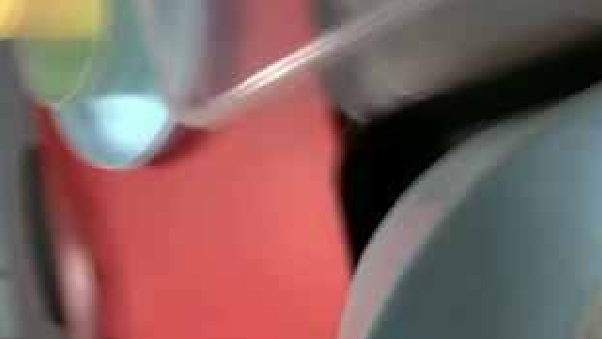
Going straight from the surface at (135, 41) to the surface at (102, 252) covers 173 millimeters.
From where the picture was taken, the surface at (338, 281) is about 310 millimeters away.
Of the surface at (338, 102) and the surface at (135, 41), the one nearer the lens is the surface at (338, 102).
From where the picture was taken, the surface at (564, 75) is about 214 millimeters away.
In camera coordinates, the surface at (244, 125) has a depth of 356 millimeters.
The picture puts the surface at (102, 252) at a depth of 472 millimeters.
